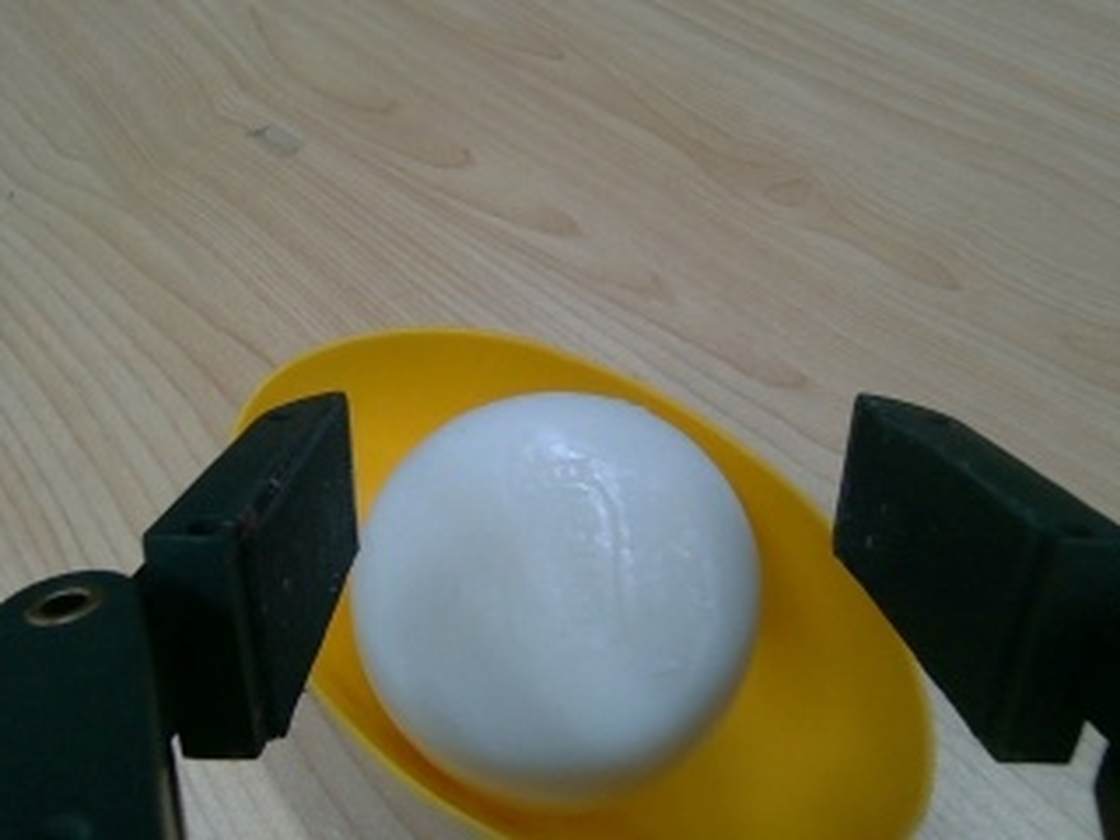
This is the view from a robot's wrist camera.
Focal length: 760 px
Question: Would a person carrying the yellow dish at pixel column 810, row 761 over to the round white soap bar at pixel column 554, row 579 have to move it toward the right or the left side of the photo?
Answer: left

Question: Determine whether the round white soap bar at pixel column 554, row 579 is down or up from the yellow dish at pixel column 810, row 761 in the image.
Answer: up

Question: With fingers that open to 1 inch, is the round white soap bar at pixel column 554, row 579 narrow enough for the gripper to close around it? Answer yes or no.
Answer: no

